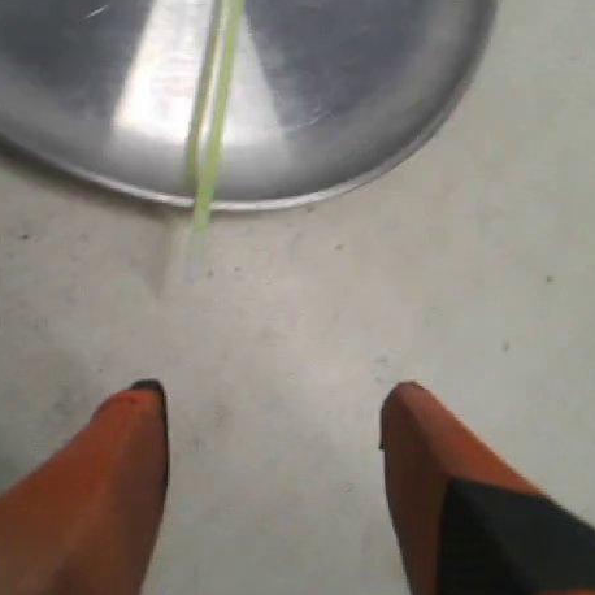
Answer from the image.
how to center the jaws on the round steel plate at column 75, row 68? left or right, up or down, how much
left: 6.6 centimeters, then up: 5.6 centimeters
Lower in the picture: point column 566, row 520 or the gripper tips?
point column 566, row 520
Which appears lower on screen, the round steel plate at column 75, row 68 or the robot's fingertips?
the robot's fingertips
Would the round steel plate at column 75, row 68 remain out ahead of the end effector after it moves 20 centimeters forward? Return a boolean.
false
